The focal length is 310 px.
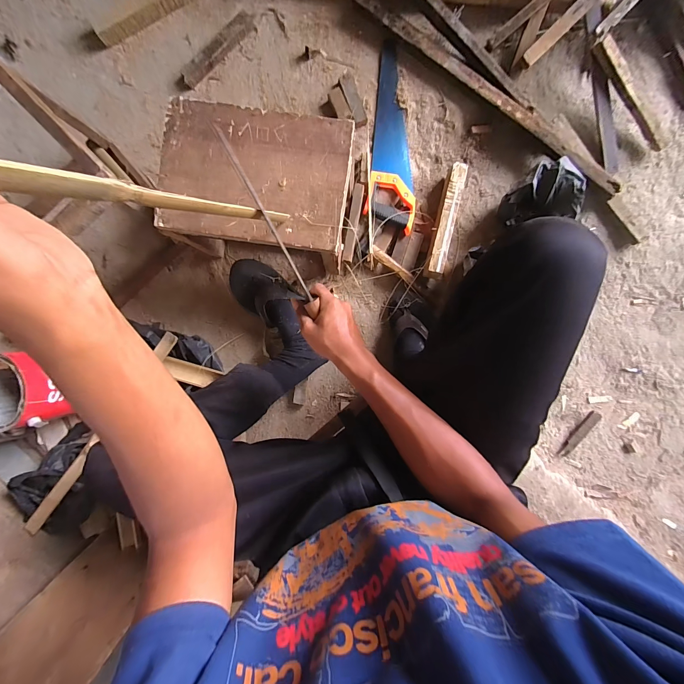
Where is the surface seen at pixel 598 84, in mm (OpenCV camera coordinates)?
(604, -606, 730)

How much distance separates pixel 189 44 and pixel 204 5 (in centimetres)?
9.2

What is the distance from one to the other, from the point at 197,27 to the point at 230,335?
2.427ft

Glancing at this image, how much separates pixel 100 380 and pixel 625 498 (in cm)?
112.3

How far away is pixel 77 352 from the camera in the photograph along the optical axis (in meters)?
0.174

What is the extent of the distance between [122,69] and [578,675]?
3.994 feet

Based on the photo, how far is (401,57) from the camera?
0.734 meters

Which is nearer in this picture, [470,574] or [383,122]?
[470,574]

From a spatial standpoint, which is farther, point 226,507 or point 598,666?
point 226,507

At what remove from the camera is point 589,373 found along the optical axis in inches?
31.06

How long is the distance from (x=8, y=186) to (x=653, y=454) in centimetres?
120.2

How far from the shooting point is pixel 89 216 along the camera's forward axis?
0.502 m

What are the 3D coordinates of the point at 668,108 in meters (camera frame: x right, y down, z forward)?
(0.788, -0.563, 0.750)

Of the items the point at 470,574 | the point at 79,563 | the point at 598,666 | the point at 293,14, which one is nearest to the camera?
the point at 598,666

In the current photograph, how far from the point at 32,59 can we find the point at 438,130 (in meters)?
1.010

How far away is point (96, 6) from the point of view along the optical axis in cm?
74.1

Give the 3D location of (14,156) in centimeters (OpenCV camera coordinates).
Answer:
(-81.5, -46.2, 77.2)

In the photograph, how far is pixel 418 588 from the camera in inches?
9.00

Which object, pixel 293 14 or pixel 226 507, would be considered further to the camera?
pixel 293 14

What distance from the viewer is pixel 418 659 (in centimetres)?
20.6

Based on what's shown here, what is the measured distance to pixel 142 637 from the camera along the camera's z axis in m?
0.229

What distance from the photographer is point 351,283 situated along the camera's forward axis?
2.568ft

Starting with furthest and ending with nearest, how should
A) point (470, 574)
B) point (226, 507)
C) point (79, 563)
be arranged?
1. point (79, 563)
2. point (226, 507)
3. point (470, 574)
